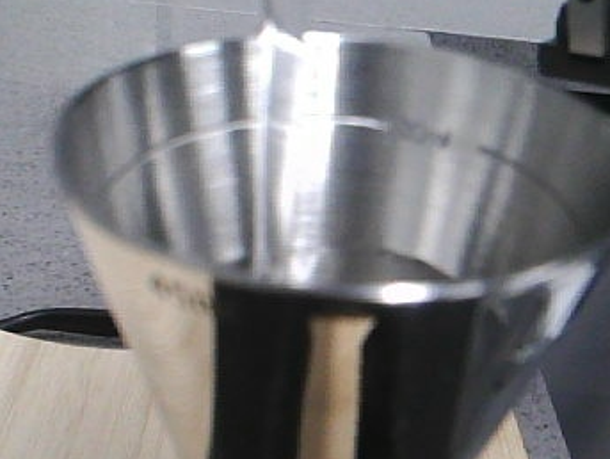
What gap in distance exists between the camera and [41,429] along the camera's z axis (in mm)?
262

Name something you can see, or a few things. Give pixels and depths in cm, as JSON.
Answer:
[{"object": "steel jigger", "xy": [347, 239], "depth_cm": 10.1}]

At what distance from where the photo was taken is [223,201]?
0.315 feet

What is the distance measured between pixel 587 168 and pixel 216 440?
0.04 m

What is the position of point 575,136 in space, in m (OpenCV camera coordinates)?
(0.026, -0.009, 0.084)

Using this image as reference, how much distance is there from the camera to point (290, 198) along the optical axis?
100 millimetres

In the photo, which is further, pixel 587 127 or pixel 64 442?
pixel 64 442

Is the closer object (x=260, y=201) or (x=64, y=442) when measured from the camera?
(x=260, y=201)

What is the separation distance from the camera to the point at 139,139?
0.09 m

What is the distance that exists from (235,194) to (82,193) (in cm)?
2.7

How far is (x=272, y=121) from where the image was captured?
0.10 metres

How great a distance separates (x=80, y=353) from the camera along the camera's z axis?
294mm

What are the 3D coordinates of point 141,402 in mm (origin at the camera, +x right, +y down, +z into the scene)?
(-52, 55, 275)

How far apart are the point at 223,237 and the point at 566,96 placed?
0.04 m

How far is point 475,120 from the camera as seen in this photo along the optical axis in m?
0.09

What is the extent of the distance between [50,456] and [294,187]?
0.604ft

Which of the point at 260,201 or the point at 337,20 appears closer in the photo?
the point at 260,201

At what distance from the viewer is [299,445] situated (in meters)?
0.06
